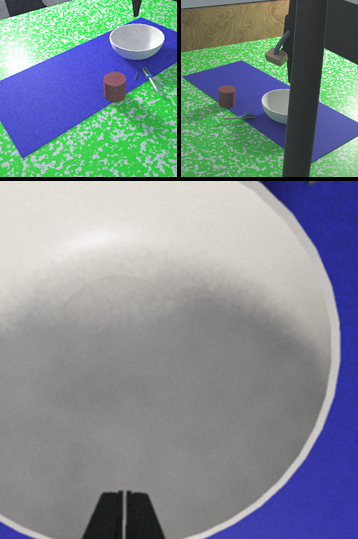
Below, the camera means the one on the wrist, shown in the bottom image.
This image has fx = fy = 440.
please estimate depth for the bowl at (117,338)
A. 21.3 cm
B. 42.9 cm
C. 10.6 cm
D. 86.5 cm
A
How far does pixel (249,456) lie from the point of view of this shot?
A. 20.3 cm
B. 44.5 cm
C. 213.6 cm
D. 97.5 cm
A
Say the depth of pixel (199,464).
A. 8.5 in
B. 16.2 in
A
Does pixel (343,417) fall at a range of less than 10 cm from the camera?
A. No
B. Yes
A
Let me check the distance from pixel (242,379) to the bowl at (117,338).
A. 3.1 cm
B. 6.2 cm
B
